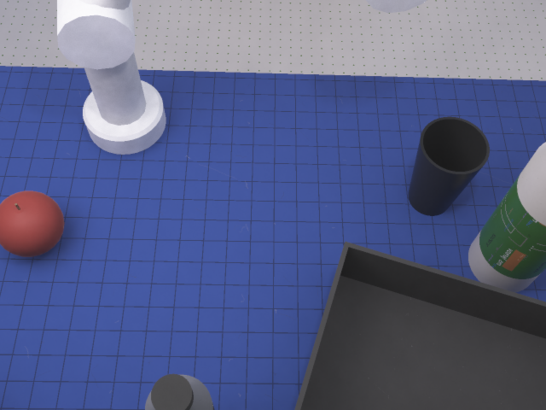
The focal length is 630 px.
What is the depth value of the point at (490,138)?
About 78.2cm.
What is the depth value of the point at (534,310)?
About 60.8cm.
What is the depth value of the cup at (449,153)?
About 70.1cm.
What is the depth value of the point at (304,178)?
About 74.6cm.
